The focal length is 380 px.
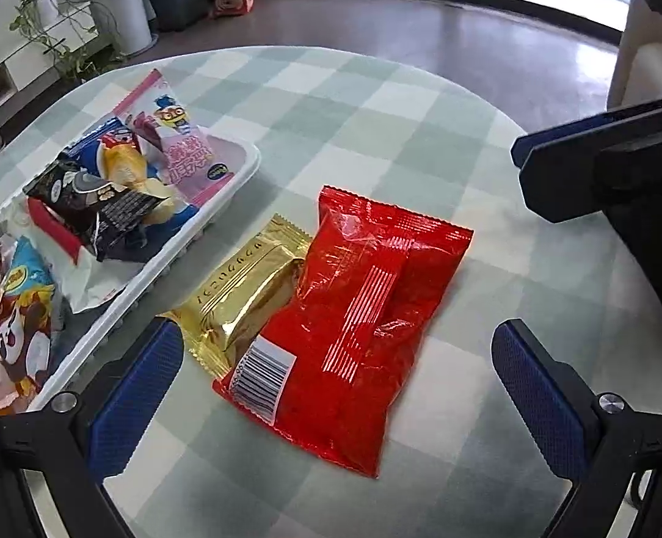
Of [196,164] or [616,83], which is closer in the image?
[196,164]

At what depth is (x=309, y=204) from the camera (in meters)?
0.238

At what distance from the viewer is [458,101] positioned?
0.957 ft

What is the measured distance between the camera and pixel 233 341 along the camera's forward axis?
0.568ft

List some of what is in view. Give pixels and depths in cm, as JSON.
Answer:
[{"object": "gold packet", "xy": [239, 300], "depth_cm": 17.9}, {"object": "white tray", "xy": [239, 184], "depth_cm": 21.4}, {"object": "red packet", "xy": [349, 337], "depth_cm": 15.2}, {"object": "checked tablecloth", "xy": [349, 117], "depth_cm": 28.9}]

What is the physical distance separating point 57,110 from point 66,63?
1.489m

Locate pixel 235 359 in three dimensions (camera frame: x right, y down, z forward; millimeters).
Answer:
(-44, 43, 169)

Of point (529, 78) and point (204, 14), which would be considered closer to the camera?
point (529, 78)

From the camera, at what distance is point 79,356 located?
15.5 cm

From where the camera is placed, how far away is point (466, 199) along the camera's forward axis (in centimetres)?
22.9

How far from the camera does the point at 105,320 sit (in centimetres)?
16.5

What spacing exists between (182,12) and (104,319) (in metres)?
2.194

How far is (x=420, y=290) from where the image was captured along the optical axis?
169 mm

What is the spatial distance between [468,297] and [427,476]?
0.312 feet

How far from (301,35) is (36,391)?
1.787 m

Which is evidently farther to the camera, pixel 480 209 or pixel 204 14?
pixel 204 14

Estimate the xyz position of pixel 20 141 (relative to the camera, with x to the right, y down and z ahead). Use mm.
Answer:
(-391, -140, 332)

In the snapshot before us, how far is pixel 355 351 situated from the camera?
5.93 inches
